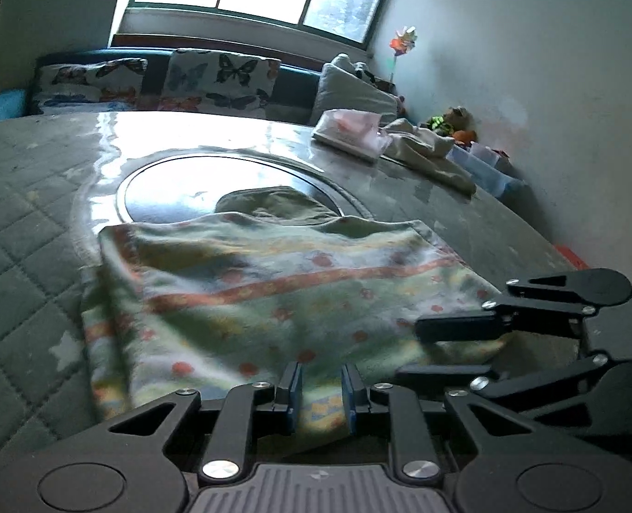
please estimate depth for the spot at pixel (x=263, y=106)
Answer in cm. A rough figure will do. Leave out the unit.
179

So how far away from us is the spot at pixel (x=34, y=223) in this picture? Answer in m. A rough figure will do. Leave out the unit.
0.21

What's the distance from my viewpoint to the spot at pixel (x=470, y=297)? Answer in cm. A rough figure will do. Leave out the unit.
27

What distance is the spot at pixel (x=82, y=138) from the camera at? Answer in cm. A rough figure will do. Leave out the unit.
37

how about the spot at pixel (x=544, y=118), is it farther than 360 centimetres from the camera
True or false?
false

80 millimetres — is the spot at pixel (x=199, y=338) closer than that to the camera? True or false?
false

